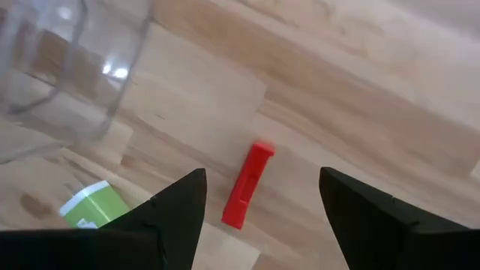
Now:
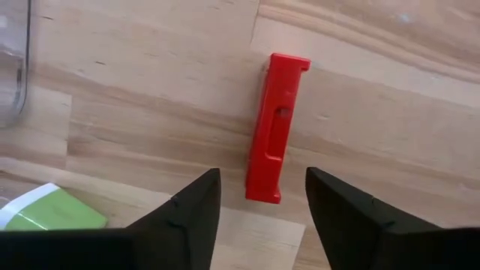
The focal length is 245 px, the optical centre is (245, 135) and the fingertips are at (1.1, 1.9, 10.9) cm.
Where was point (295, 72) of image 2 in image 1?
[265, 156]
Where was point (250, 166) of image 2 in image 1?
[228, 202]
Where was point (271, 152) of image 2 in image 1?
[242, 198]
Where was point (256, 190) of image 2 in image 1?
[229, 217]
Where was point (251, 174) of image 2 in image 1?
[228, 207]
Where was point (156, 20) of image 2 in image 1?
[198, 100]
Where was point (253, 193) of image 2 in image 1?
[226, 218]
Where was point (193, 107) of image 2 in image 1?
[206, 156]
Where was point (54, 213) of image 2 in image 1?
[106, 202]
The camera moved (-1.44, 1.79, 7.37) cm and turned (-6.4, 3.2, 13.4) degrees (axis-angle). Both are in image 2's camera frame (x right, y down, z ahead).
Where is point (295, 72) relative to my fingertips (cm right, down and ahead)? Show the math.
Match in image 1: (265, 156)
Lens distortion: small
Corrected for the turn = (265, 156) rotated by (6.4, -3.2, -13.4) degrees = (252, 125)
Disparity in y = 125 - 72 = 53 px
Pixels from centre = 125 - 135 = -10 px
Depth = (focal length * move down - pixels from centre * move ahead) / disparity = (245 * 1.79 - (-10) * 7.37) / 53 = (438.55 - (-73.7)) / 53 = 512.25 / 53 = 9.7 cm
Right of the camera = (x - centre x) * depth / focal length = (295 - 245) * 9.7 / 245 = 2.0 cm
Down from the camera = (y - centre y) * depth / focal length = (72 - 135) * 9.7 / 245 = -2.5 cm
From the fingertips = (right, down, depth) - fingertips = (2.0, -2.5, 9.7) - (1.1, 1.9, 10.9) = (0.9, -4.4, -1.2) cm
If I closed now, would that point be between the fingertips? no
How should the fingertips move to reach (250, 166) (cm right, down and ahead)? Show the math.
Match in image 1: (228, 202)
Lens distortion: small
Corrected for the turn = (228, 202) rotated by (6.4, -3.2, -13.4) degrees = (227, 177)
Disparity in x = 227 - 250 = -23 px
Pixels from centre = 227 - 245 = -18 px
Depth = (focal length * move right - pixels from centre * move ahead) / disparity = (245 * (-1.44) - (-18) * 7.37) / (-23) = (-352.8 - (-132.66)) / (-23) = -220.14 / (-23) = 9.6 cm
Right of the camera = (x - centre x) * depth / focal length = (250 - 245) * 9.6 / 245 = 0.2 cm
Down from the camera = (y - centre y) * depth / focal length = (166 - 135) * 9.6 / 245 = 1.2 cm
From the fingertips = (right, down, depth) - fingertips = (0.2, 1.2, 9.6) - (1.1, 1.9, 10.9) = (-0.9, -0.7, -1.3) cm
If I closed now, would that point be between the fingertips? maybe
